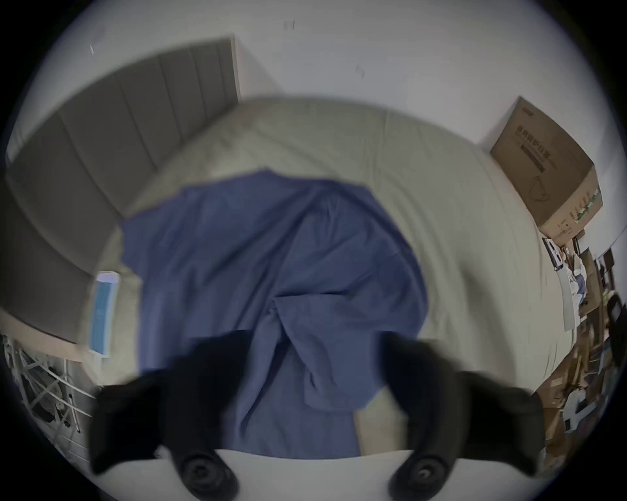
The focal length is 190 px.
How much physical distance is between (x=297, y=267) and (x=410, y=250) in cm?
18.4

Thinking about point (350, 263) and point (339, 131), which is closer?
point (350, 263)

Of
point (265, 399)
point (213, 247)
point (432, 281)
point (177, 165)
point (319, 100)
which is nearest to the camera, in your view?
point (265, 399)

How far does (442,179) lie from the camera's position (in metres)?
0.398

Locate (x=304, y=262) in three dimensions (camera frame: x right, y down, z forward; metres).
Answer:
(-0.011, 0.012, 0.209)

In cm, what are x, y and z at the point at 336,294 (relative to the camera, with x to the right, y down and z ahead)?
(2.4, 4.6, 19.3)

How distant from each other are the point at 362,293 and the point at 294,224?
0.130 metres

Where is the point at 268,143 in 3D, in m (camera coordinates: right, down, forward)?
(-0.117, -0.278, 0.415)

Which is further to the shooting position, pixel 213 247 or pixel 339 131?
pixel 339 131

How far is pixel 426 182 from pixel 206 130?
70.2 centimetres

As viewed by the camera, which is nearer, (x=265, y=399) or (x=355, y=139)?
(x=265, y=399)

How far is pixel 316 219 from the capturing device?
0.262 m

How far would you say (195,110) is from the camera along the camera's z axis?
0.419m

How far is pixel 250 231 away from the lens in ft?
0.742

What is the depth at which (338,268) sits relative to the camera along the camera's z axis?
20.9 centimetres

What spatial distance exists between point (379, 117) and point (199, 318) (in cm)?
82.4

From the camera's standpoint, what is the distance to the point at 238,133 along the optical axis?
44.9cm

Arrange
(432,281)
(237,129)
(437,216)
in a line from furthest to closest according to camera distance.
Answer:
1. (237,129)
2. (437,216)
3. (432,281)

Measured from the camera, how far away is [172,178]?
34.2 cm

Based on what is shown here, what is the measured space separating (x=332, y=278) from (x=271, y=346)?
97mm

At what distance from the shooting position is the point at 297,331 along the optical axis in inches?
6.62

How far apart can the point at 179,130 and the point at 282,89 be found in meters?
0.574

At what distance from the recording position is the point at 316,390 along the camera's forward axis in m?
0.144
